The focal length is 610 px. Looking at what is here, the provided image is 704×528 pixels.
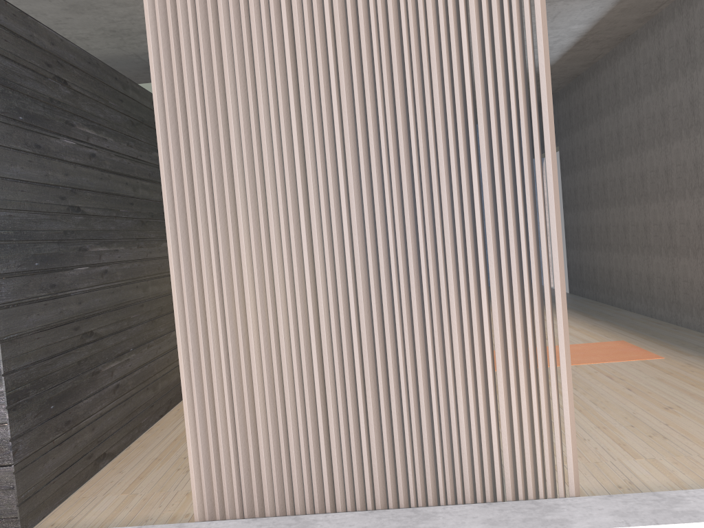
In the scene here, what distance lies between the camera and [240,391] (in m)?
1.77

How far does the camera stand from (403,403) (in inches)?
68.3

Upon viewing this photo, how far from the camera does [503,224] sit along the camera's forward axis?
1711mm

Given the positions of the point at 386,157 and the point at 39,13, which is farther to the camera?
the point at 39,13

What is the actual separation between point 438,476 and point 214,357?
0.73 metres

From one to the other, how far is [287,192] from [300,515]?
3.02ft

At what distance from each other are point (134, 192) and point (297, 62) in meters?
2.34

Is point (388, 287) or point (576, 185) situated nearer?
point (388, 287)

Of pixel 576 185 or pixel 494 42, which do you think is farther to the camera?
pixel 576 185

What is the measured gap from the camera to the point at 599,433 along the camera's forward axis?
293 cm

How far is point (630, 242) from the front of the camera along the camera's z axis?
635cm

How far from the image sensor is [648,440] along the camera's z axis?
2.79m

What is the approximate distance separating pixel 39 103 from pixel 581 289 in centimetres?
697

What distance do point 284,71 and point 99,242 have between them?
1911mm

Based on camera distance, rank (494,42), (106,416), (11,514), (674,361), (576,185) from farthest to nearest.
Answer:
(576,185), (674,361), (106,416), (11,514), (494,42)

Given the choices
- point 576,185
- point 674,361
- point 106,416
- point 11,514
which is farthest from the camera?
point 576,185

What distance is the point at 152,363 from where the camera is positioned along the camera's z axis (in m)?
3.79

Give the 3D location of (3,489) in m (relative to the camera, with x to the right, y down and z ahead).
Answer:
(-1.33, 0.86, 2.33)

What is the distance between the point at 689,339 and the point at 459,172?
403cm

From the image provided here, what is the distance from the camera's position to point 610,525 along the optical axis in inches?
60.4

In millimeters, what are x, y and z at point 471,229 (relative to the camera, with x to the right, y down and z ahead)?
(339, -96, 1723)

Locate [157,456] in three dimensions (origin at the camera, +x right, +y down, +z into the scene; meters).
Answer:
(-1.01, 0.99, 3.15)

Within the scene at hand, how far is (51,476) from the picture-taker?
8.46 feet
